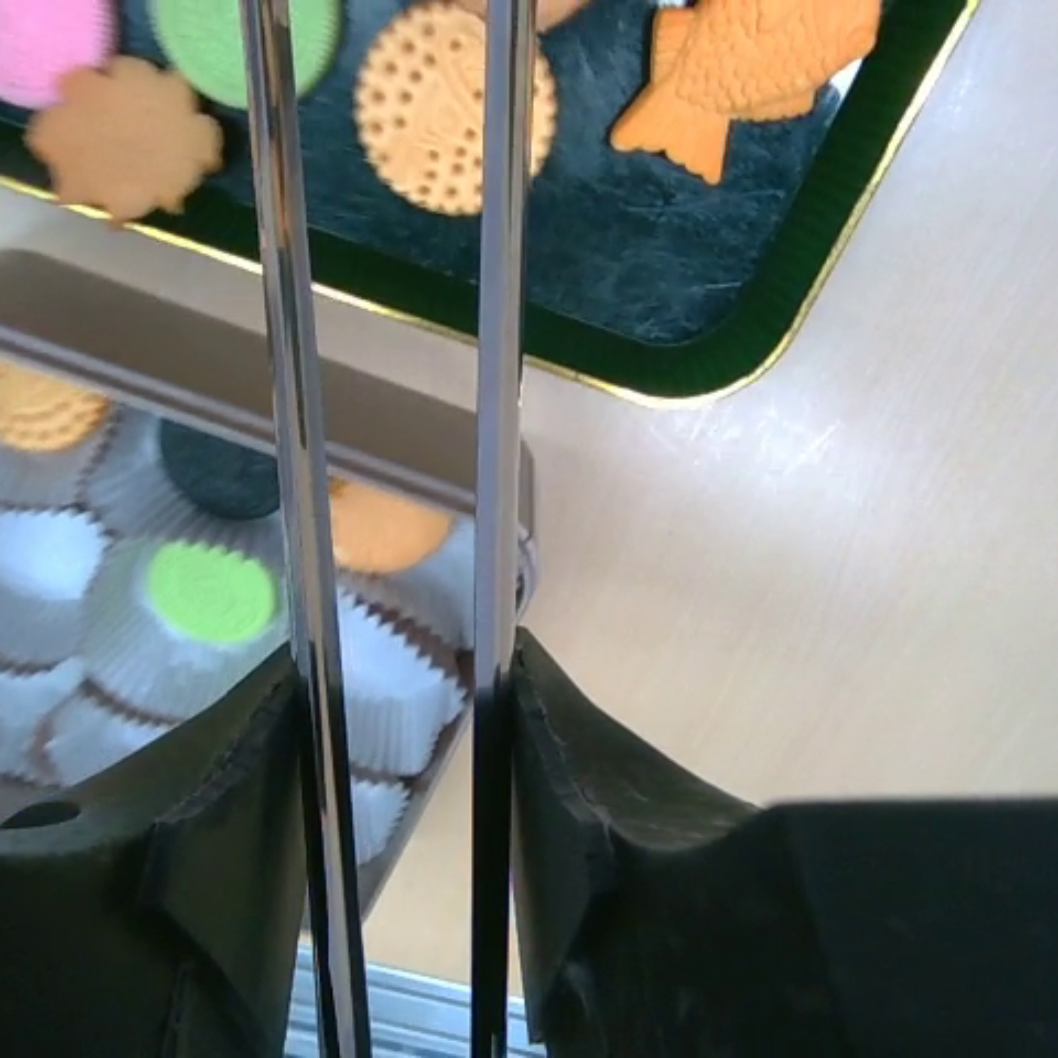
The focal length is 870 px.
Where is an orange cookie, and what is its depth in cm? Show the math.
Pixel: (126, 144)
Edges: (55, 193), (193, 90)
Size in the image = sqrt((193 - 55)^2 + (193 - 90)^2) = 172 px
True size: about 4.2 cm
Distance from the camera = focal length * true size / size in the image = 870 * 4.2 / 172 = 21.2 cm
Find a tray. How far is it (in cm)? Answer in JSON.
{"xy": [671, 285], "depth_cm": 23.6}
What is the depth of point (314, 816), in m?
0.110
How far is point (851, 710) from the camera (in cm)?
30.6
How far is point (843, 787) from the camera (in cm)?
32.6
